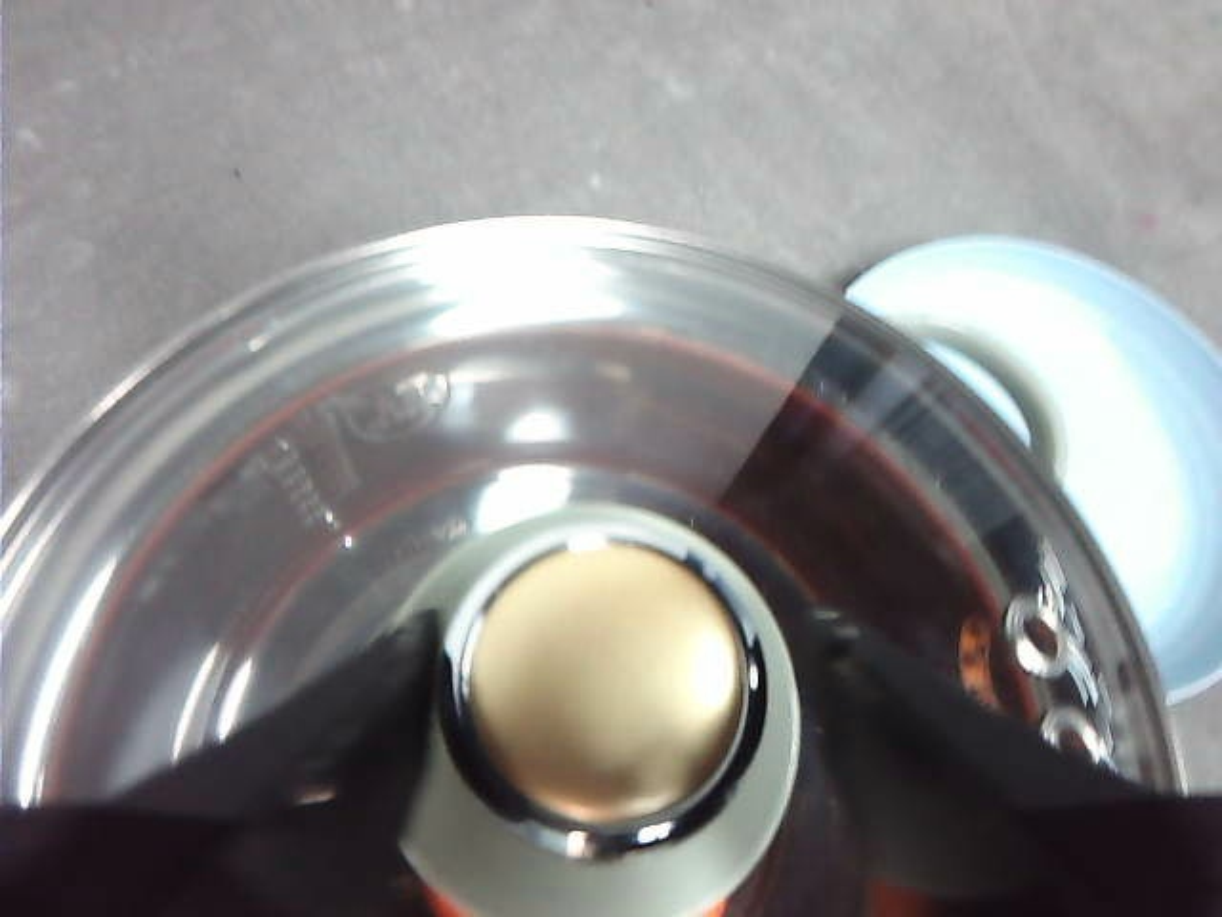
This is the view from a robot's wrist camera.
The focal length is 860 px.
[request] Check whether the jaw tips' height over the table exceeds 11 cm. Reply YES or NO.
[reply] YES
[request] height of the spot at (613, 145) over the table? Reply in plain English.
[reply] Relative to the table, the height of the spot at (613, 145) is 0.0 cm.
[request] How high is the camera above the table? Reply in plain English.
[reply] The lens's height over the table is 31.7 cm.
